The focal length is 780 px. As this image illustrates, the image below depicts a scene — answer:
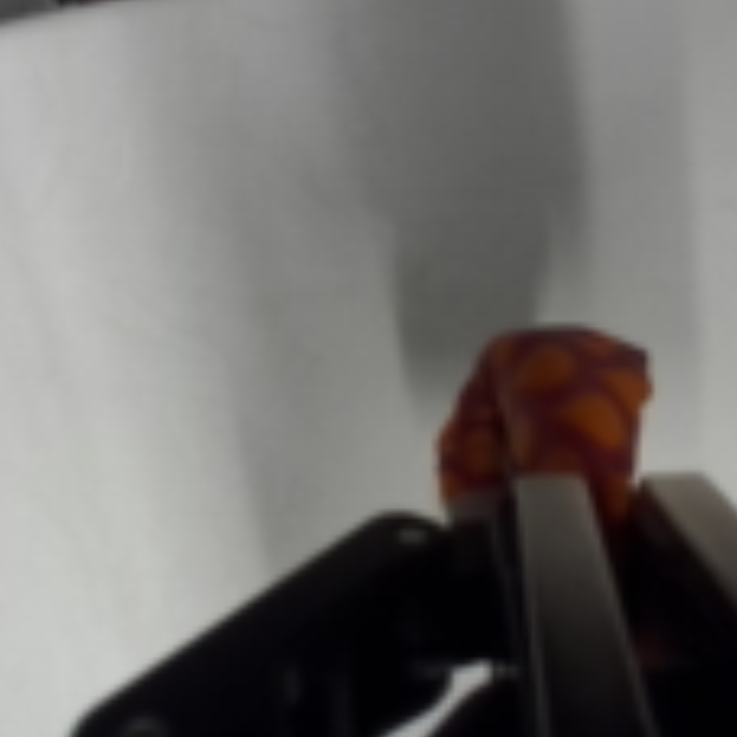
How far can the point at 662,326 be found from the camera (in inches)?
8.85

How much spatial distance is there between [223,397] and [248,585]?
63 mm

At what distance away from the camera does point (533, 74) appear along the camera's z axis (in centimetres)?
20.8

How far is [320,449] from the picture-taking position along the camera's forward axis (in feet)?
0.790

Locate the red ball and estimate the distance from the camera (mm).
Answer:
[546, 416], 130 mm

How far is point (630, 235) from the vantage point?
0.717ft

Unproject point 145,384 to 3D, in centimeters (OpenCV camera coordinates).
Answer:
(-6.7, 0.5, 23.8)

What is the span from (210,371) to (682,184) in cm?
14.6

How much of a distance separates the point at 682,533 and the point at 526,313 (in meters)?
0.131

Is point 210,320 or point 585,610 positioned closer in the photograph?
point 585,610

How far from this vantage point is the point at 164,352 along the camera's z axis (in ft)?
0.771

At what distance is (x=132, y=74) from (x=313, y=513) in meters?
0.138

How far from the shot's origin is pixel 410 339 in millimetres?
230

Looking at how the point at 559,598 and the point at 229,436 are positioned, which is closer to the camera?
the point at 559,598

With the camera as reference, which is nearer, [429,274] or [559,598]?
[559,598]

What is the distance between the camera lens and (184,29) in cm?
21.0

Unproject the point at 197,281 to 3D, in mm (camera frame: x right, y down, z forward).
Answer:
(-50, -26, 229)

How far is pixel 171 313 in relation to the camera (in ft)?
0.760
